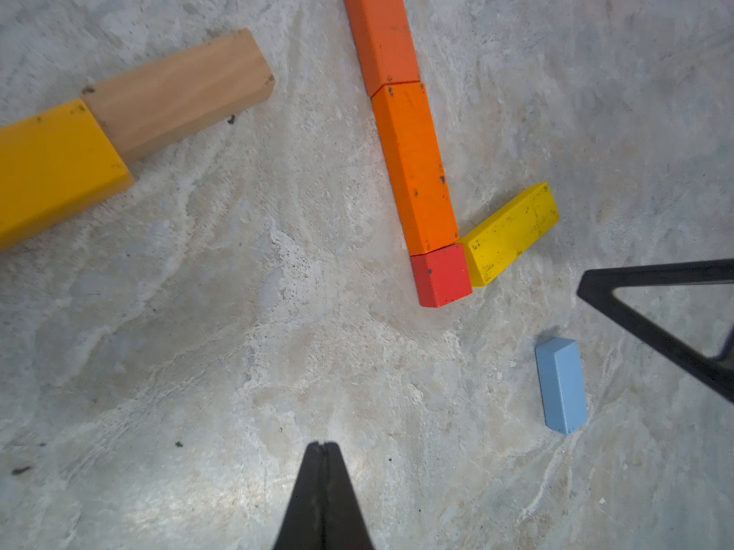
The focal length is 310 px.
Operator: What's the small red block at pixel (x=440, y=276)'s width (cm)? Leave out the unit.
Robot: 3.3
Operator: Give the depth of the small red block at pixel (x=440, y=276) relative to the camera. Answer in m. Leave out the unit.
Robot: 0.179
